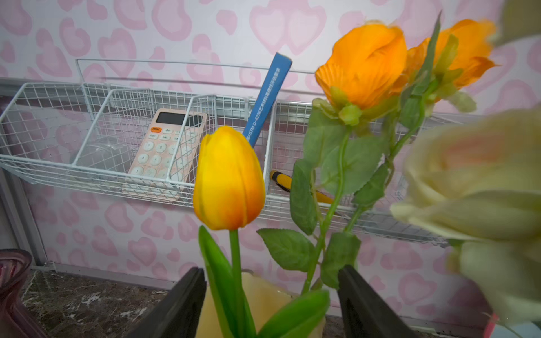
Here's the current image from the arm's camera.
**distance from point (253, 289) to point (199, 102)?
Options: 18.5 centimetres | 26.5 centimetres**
26.5 centimetres

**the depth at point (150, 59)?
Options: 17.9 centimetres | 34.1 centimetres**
34.1 centimetres

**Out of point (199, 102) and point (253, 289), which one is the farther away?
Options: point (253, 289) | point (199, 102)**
point (199, 102)

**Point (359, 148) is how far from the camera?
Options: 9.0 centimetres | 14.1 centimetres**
14.1 centimetres

